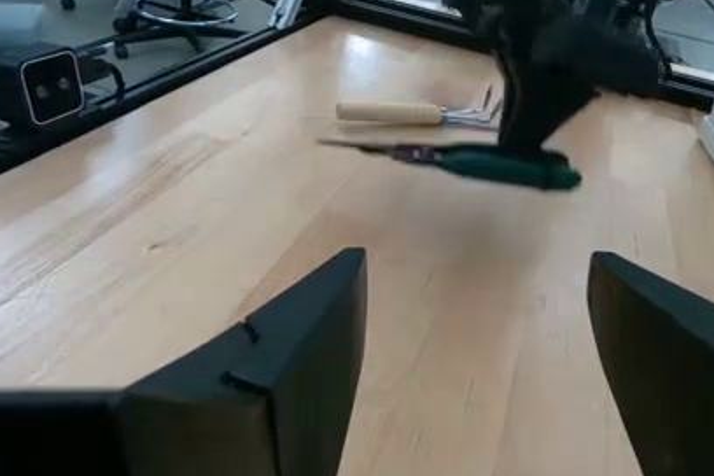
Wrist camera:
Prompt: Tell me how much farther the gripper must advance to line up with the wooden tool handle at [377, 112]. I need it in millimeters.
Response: 373

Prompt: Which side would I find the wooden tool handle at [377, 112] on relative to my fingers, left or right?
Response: left

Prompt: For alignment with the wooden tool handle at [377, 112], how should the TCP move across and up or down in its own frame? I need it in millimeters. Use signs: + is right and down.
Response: -57, 61

